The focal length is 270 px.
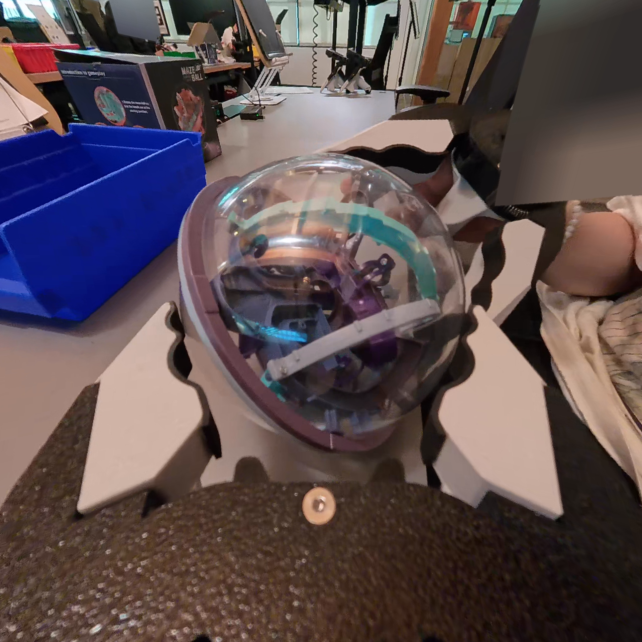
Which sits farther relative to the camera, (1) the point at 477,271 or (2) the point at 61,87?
(2) the point at 61,87

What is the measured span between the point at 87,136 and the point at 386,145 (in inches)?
19.19

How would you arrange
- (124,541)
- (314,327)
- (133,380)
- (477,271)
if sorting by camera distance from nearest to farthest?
(124,541), (133,380), (314,327), (477,271)

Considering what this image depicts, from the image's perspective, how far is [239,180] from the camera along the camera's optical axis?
0.130m

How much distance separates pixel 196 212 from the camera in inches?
4.52

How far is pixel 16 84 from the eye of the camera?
0.367 metres

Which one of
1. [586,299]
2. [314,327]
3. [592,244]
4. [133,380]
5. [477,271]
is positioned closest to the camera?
[133,380]

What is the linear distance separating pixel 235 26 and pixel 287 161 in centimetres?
504.3

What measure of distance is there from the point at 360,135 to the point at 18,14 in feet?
29.291

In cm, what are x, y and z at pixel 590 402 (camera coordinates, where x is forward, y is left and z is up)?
(25.2, -25.2, -7.6)

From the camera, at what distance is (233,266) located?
0.107 metres

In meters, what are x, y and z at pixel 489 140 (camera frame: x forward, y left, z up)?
(0.169, -0.106, 0.113)

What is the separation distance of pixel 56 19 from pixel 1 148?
6.315 meters

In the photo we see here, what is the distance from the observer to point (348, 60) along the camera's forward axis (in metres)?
1.382

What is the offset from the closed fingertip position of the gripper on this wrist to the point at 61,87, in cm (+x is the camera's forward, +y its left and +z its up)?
(146.7, 156.2, 139.2)

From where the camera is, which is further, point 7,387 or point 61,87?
point 61,87

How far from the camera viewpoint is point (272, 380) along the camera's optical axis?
0.100 meters

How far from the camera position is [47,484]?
2.22 inches

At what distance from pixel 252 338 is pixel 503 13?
699.4cm

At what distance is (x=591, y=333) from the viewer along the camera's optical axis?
289 mm

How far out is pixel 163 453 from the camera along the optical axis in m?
0.062

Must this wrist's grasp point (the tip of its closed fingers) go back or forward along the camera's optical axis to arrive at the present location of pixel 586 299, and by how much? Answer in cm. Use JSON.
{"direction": "forward", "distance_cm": 17.8}

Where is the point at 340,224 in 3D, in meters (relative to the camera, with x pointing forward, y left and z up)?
(0.113, -0.008, 0.041)

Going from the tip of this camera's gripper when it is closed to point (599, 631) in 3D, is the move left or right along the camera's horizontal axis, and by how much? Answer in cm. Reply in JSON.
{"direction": "right", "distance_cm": 4.1}

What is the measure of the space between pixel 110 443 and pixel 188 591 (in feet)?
0.131

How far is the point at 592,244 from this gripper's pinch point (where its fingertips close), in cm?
32.0

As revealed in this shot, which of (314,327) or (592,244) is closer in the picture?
(314,327)
